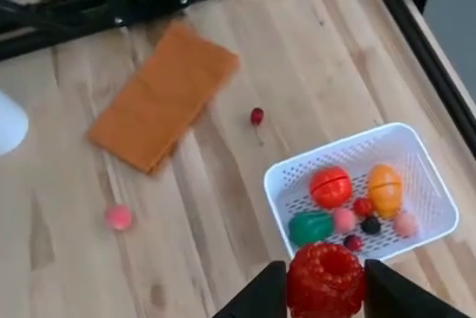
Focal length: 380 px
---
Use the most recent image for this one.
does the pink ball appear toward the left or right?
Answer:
right
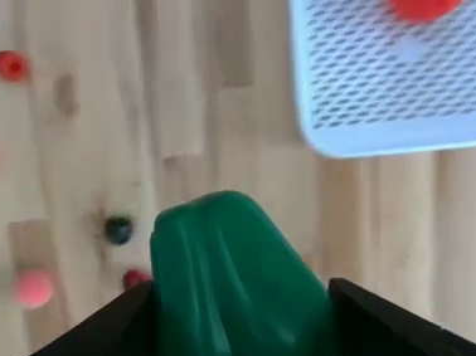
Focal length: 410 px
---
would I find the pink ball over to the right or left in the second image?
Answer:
left
